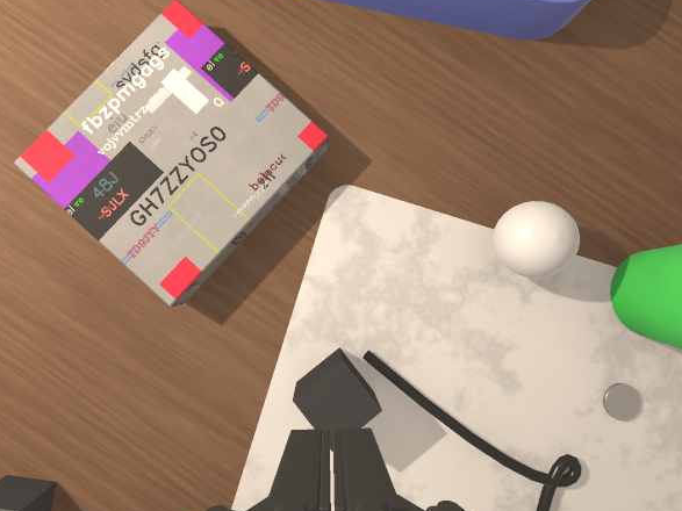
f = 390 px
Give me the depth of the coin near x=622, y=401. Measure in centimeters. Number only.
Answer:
22.4
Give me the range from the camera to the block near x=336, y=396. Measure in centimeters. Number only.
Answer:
18.7
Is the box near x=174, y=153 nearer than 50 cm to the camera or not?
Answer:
yep
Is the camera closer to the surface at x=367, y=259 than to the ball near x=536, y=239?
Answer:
nope
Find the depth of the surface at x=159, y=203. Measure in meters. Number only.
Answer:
0.195
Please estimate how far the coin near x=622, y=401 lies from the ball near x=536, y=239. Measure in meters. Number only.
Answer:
0.115
